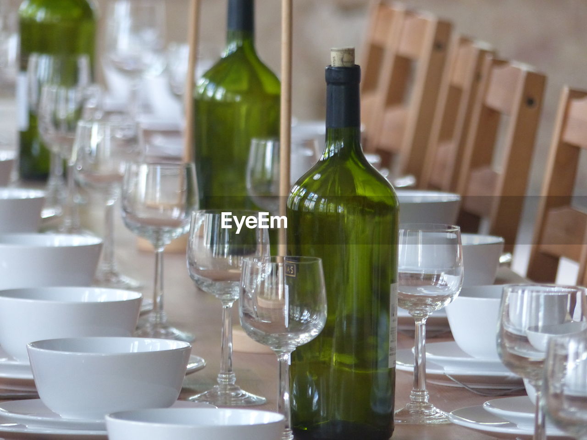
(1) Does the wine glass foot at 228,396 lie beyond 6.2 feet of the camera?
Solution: No.
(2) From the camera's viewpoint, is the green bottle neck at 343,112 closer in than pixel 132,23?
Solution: Yes.
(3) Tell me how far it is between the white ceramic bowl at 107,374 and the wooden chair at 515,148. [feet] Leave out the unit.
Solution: 4.8
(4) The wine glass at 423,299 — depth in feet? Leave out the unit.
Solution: 4.5
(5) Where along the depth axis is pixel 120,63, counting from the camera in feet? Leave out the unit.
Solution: 10.1
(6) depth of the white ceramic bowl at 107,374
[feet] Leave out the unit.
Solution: 4.0
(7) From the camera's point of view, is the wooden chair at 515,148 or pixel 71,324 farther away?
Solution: wooden chair at 515,148
